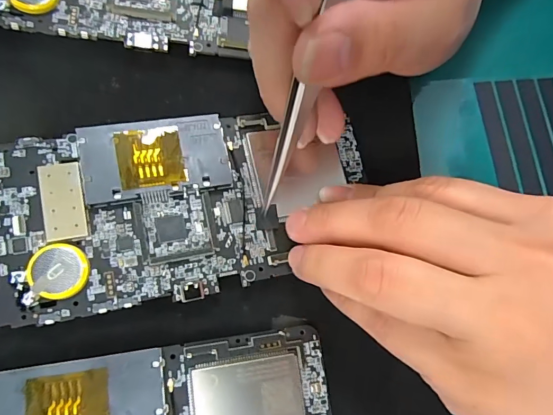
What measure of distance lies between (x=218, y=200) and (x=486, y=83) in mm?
161

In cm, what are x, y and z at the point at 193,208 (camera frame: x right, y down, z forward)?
(-3.4, 0.1, 16.5)

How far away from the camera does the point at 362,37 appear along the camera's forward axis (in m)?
0.12

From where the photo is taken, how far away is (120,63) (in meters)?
0.18

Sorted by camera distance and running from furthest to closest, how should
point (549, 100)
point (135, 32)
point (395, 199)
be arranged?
point (549, 100)
point (135, 32)
point (395, 199)

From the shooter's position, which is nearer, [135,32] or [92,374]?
[92,374]

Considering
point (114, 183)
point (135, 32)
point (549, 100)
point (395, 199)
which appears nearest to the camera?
point (395, 199)

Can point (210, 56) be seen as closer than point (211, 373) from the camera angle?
No

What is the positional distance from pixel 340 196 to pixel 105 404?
0.12 meters

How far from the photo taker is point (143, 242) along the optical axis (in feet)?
0.51

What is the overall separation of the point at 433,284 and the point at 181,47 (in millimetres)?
150

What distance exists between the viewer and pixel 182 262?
0.516ft

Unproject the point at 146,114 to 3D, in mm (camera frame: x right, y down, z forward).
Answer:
(-57, -41, 180)

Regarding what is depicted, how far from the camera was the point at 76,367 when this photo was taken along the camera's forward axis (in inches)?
5.32

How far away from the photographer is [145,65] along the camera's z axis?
18.5 centimetres

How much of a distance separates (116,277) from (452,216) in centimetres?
12.1

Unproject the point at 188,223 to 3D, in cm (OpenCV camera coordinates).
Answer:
(-3.6, 0.7, 16.3)

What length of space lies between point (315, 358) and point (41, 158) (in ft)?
0.44

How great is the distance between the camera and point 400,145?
7.74 inches

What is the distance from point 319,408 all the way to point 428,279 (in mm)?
74

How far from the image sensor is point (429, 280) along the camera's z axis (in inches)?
4.50

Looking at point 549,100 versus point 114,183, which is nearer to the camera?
point 114,183

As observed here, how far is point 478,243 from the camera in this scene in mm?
116
